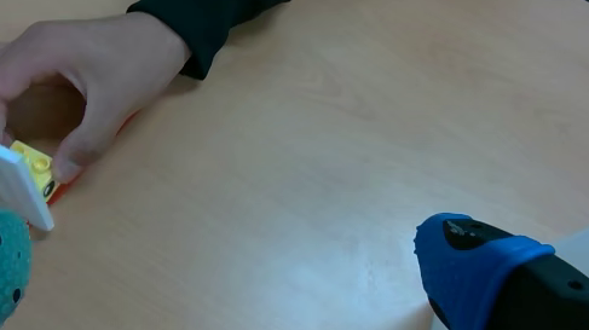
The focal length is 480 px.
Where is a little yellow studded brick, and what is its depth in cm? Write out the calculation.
Position in the image: (39, 161)
Edges: (23, 143), (55, 189)
Size in the image = √((55 - 23)² + (189 - 143)²) = 56 px
Physical size ≈ 3.5 cm
Depth = focal length · physical size / size in the image = 480 · 3.5 / 56 = 30.0 cm
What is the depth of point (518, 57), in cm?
46.8
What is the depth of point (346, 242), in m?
0.35
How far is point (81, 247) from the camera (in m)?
0.31
